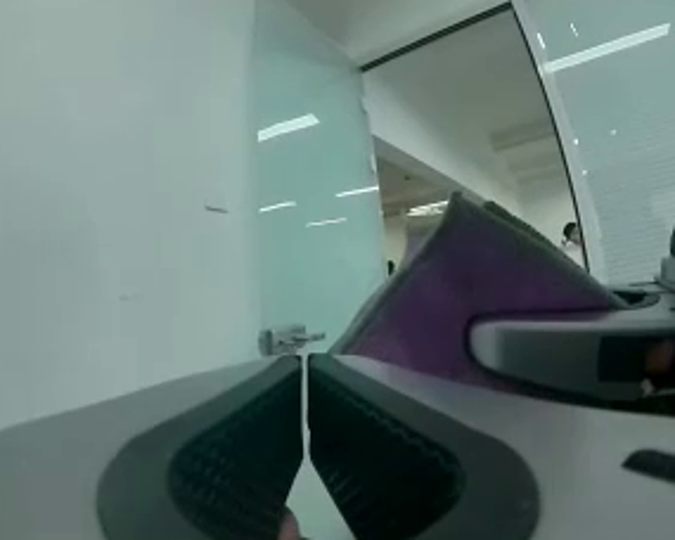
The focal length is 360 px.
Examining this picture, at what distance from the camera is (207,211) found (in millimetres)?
950

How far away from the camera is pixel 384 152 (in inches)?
80.95

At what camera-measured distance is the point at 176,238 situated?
0.880m

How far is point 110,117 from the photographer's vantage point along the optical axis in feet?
2.345

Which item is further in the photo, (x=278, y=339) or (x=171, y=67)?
(x=278, y=339)

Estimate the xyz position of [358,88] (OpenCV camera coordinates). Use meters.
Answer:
(0.115, -0.860, 1.560)

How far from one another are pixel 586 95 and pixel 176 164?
143.0 centimetres

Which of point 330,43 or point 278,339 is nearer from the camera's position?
point 278,339

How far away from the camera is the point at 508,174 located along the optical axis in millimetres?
3349

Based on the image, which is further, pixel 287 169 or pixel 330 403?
pixel 287 169

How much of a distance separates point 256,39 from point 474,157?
2.537m

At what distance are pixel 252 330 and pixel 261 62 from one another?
2.976 feet

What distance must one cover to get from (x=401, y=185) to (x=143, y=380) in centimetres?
280.6

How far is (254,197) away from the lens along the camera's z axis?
1.080 metres

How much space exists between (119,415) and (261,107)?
118.8cm

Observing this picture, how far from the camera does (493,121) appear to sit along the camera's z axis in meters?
2.761

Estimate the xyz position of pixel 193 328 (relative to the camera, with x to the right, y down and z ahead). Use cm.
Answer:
(-37.9, 16.4, 92.0)

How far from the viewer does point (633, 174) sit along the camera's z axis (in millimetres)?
1058

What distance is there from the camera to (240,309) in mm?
1039

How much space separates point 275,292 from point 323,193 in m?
0.433

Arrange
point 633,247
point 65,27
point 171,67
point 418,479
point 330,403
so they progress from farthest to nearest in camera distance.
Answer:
1. point 633,247
2. point 171,67
3. point 65,27
4. point 330,403
5. point 418,479

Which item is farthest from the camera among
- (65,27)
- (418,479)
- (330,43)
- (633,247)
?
(330,43)

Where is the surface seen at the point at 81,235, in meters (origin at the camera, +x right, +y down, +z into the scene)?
(-0.574, -0.056, 0.691)
